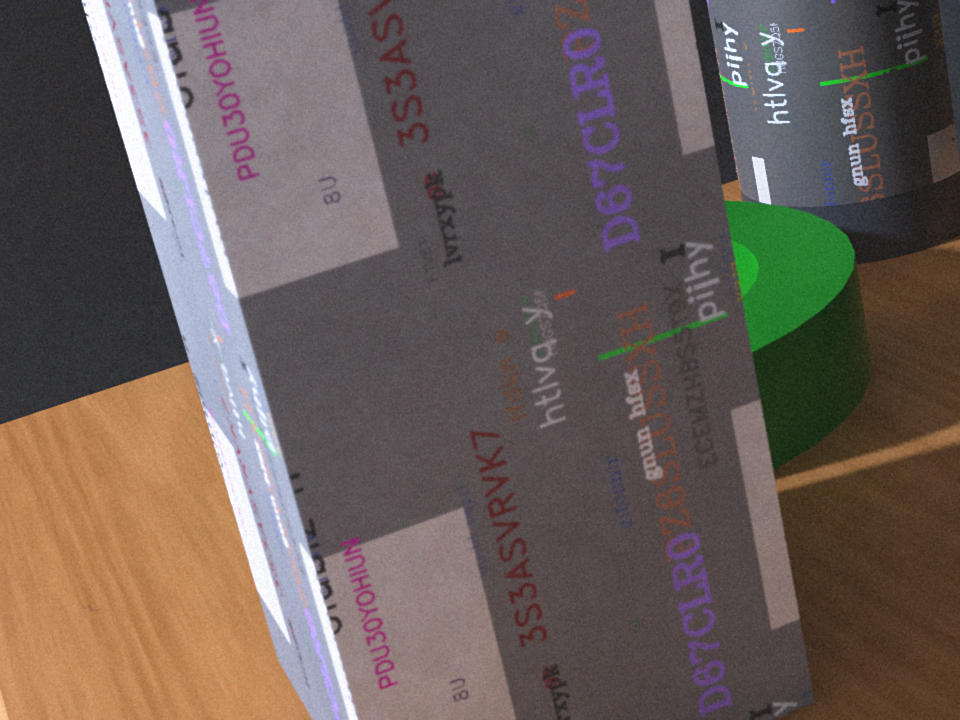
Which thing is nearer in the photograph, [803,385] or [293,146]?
[293,146]

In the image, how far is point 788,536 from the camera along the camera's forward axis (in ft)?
1.05

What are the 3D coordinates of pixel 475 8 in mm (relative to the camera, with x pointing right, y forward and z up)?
(-1, 225, 43)

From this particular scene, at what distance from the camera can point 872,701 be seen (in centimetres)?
27.0

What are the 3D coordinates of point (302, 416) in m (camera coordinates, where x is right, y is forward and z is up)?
(-0.022, 0.232, -0.007)

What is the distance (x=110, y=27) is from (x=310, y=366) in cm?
6.1

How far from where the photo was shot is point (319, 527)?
0.778 feet

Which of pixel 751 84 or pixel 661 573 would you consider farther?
pixel 751 84

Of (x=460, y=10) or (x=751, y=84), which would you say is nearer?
(x=460, y=10)

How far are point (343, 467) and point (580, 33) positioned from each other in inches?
2.44

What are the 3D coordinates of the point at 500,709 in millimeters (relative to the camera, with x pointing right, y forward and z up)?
(3, 254, -48)

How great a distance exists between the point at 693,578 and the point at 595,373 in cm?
3.5

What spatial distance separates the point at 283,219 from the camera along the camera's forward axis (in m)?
0.22

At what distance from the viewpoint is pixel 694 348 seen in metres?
0.25

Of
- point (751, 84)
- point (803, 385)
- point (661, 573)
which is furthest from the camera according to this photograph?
point (751, 84)

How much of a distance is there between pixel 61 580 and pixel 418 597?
14.6 centimetres

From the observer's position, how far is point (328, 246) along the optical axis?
0.23 metres

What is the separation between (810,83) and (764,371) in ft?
0.35

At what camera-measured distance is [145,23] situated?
0.22m

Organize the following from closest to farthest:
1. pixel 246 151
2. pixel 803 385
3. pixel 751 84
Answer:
1. pixel 246 151
2. pixel 803 385
3. pixel 751 84

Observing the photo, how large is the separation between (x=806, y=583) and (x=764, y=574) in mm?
45

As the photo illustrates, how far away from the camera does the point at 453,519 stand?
24.3cm

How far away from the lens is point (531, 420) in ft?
0.80
